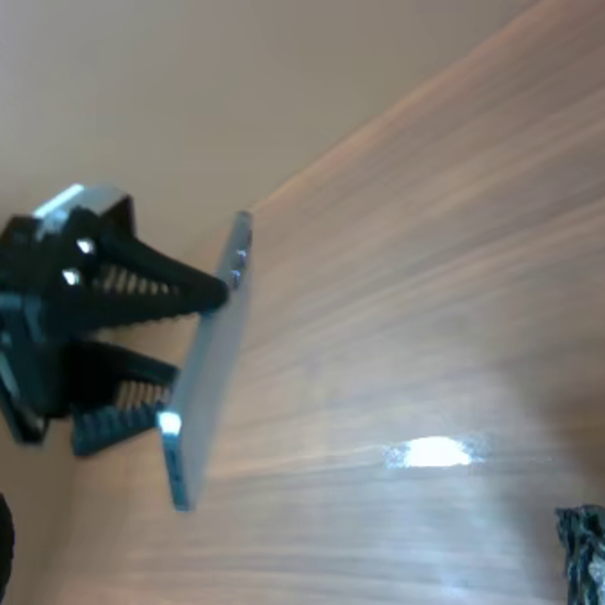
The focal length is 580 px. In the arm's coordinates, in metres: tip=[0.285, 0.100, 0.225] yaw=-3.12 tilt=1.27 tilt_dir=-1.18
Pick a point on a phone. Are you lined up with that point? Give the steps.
Phone: at (205, 363)
Going straight down, the gripper lands: right of the image
Offset right in the image ≈ -0.107 m
Offset up in the image ≈ 0.104 m
Image right, in the arm's axes = (cos(yaw), sin(yaw)) = (cos(-3.12), sin(-3.12)) = (-1.000, -0.022)
Image up, in the arm's axes = (-sin(yaw), cos(yaw)) = (0.022, -1.000)
Move = offset right × image right + offset up × image up = -0.107 × (-1.000, -0.022) + 0.104 × (0.022, -1.000) = (0.109, -0.102) m
Target = tip + move = (0.285, 0.100) + (0.109, -0.102) = (0.394, -0.002) m
Distance to move = √(0.109² + (-0.102)²) = 0.149 m
Lined up (within 0.02 m)? 0.149 ≥ 0.02, so no
